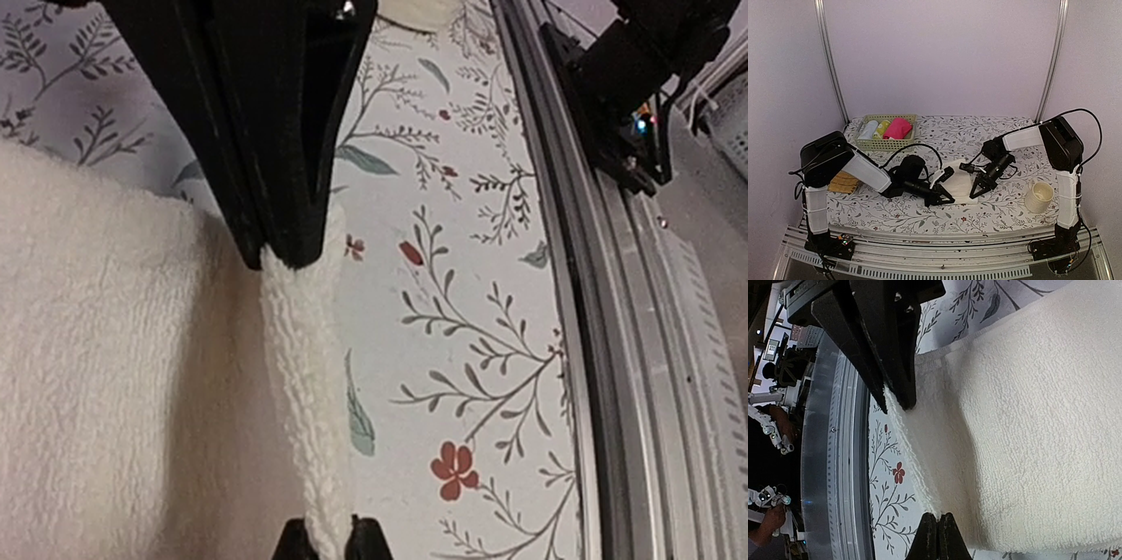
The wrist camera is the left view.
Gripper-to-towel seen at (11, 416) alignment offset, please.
Left: 2.6 inches; up: 0.6 inches
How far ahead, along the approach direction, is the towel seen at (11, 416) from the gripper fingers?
Around 0.5 inches
